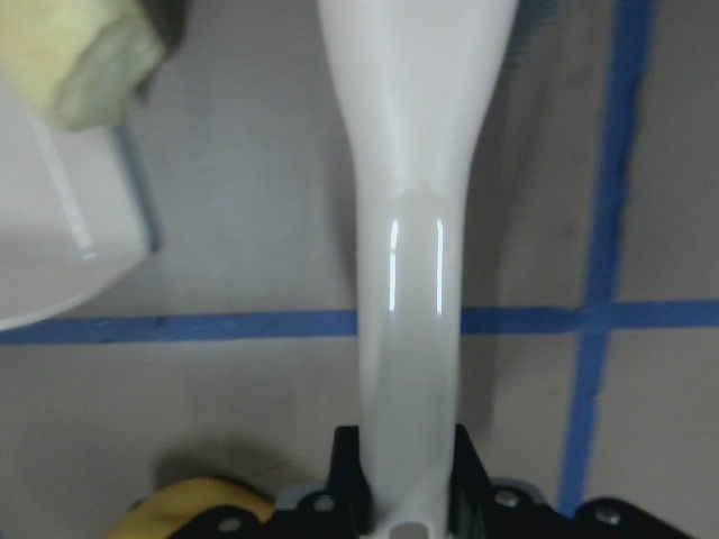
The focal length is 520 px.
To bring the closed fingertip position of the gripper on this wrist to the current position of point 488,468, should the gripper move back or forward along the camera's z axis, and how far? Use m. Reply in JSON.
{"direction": "forward", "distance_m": 0.036}

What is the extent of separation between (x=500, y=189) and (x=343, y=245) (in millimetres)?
53

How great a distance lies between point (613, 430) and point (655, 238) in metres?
0.07

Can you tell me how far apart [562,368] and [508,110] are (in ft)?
0.29

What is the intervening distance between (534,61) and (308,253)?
0.291ft

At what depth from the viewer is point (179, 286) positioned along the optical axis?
17.9cm

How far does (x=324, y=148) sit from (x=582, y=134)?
76mm

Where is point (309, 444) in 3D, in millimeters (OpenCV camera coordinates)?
(-22, 68, 199)

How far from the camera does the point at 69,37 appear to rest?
13.0 centimetres

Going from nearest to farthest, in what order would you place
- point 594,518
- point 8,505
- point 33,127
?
point 594,518, point 33,127, point 8,505

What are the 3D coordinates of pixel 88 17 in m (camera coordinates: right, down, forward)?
(-0.069, -0.062, 0.128)

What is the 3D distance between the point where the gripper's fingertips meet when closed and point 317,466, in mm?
56

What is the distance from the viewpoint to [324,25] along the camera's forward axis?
0.12m

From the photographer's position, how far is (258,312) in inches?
7.09

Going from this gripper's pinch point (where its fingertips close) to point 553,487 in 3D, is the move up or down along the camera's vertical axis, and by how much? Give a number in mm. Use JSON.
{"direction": "down", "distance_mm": 26}

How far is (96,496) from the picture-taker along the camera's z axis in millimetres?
216

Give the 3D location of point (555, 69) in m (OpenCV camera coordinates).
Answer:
(0.051, -0.053, 0.140)

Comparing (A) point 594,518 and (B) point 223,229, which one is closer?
(A) point 594,518

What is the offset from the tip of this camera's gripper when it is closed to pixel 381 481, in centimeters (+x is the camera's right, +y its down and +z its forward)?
(-0.7, -0.7, -3.2)

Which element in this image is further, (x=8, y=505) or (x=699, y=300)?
(x=8, y=505)

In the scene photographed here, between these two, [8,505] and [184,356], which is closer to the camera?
[184,356]

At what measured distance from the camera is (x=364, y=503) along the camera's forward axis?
12.8 cm

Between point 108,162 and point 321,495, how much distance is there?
0.12 m

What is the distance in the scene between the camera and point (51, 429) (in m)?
0.20

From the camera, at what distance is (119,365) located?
189 millimetres

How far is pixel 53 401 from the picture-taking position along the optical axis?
197mm

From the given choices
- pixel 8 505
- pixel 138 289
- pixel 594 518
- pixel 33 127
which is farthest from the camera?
pixel 8 505
